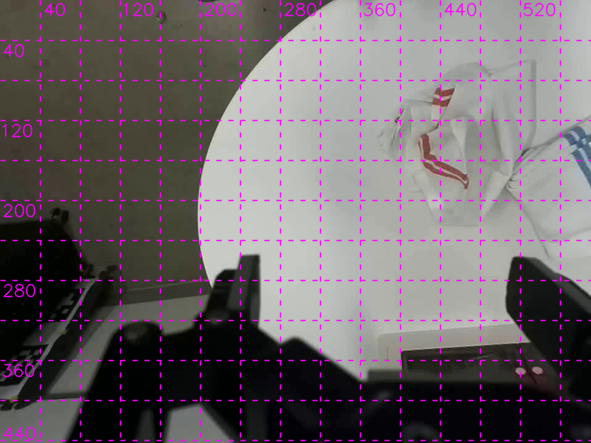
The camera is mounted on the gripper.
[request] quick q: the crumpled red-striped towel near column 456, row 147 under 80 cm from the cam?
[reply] Yes.
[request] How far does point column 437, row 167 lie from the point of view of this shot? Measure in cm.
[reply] 59.8 cm.
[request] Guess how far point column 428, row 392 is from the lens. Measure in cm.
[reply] 9.3 cm.
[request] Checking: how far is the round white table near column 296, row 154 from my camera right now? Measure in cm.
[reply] 73.6 cm.
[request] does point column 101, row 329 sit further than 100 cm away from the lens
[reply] Yes.
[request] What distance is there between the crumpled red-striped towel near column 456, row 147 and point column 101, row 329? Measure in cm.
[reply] 164.6 cm.
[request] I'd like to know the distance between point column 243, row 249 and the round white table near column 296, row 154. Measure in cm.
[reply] 21.9 cm.
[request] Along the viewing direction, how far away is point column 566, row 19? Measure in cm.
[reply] 57.7 cm.
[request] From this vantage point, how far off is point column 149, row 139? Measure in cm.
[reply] 168.2 cm.
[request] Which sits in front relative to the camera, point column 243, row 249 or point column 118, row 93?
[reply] Point column 243, row 249.
